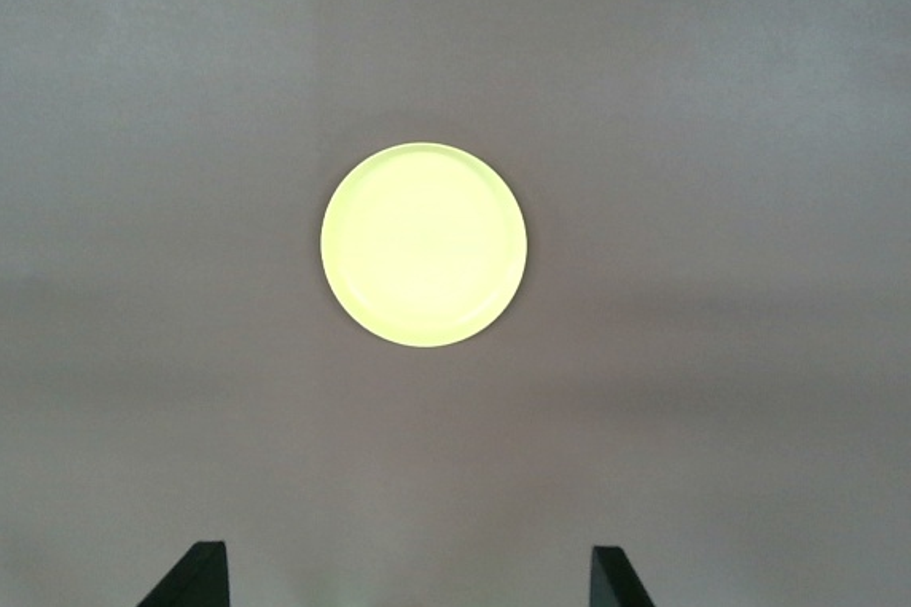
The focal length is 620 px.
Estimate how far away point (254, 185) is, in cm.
55.1
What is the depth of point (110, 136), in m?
0.537
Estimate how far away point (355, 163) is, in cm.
54.6
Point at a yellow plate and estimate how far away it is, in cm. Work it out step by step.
Location: (422, 230)
Opposite edges: (351, 172), (496, 317)
Size in the image = sqrt((496 - 351)^2 + (317 - 172)^2) = 205 px
Actual size ≈ 18.5 cm
Distance from the camera = focal length * actual size / size in the image = 620 * 18.5 / 205 = 56.0 cm
